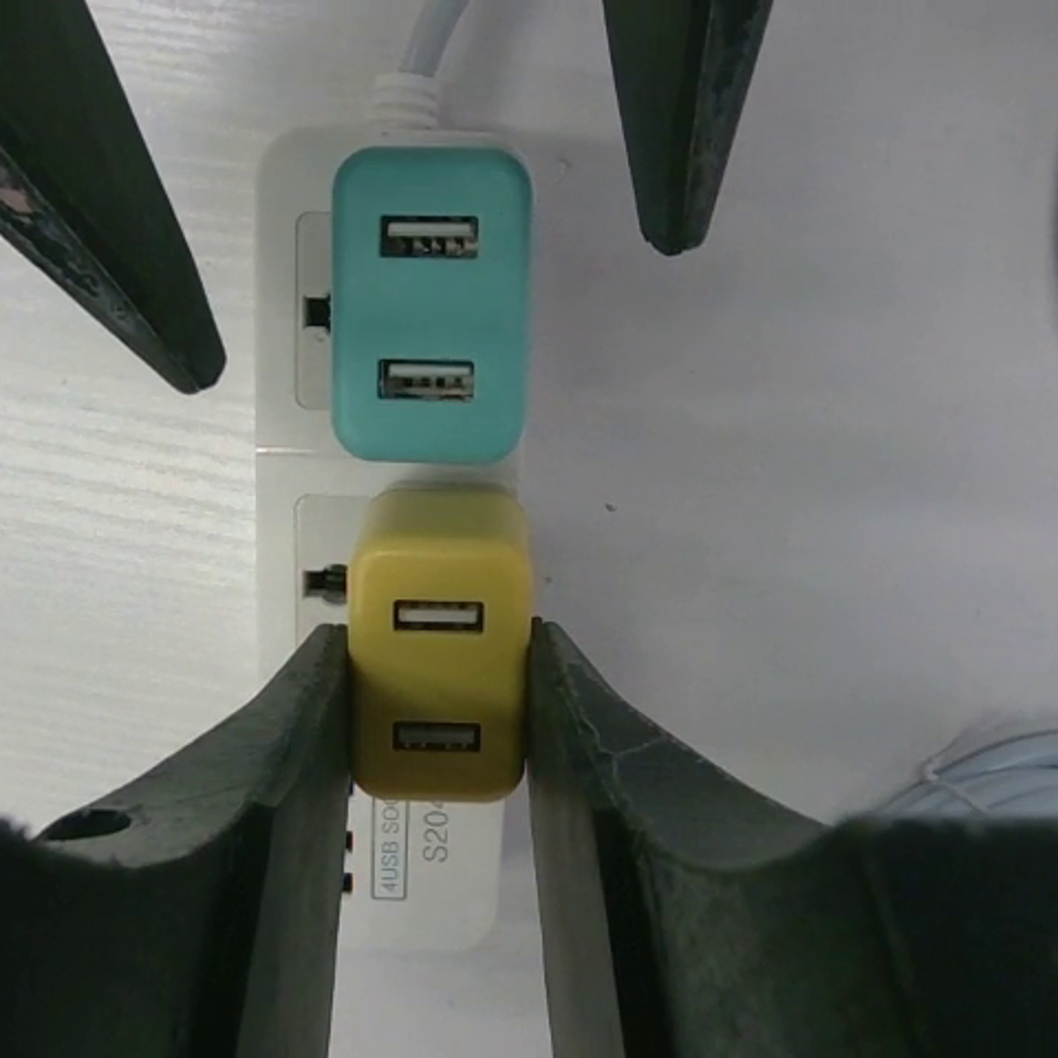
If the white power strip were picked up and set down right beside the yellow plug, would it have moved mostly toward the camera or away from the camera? Toward the camera
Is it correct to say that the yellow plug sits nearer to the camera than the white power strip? Yes
